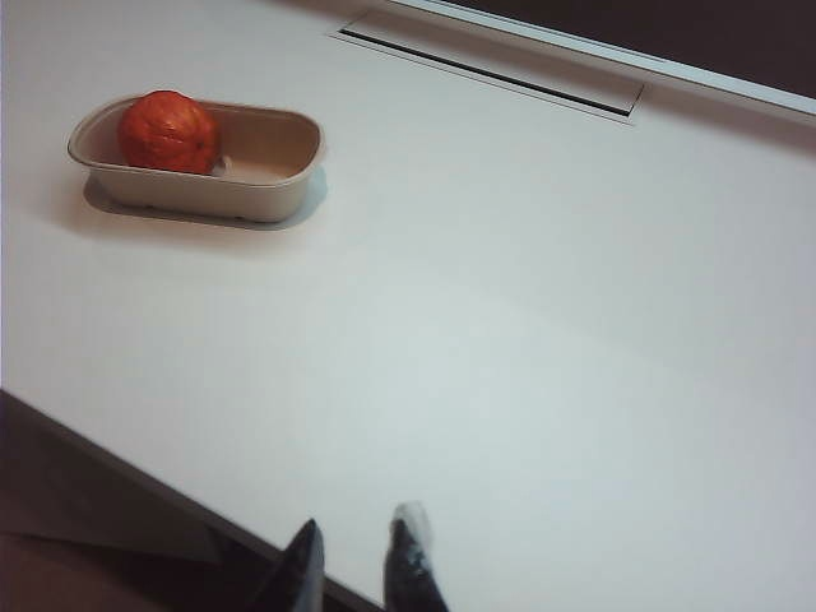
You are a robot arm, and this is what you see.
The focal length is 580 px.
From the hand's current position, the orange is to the left.
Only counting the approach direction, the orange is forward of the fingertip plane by 37cm.
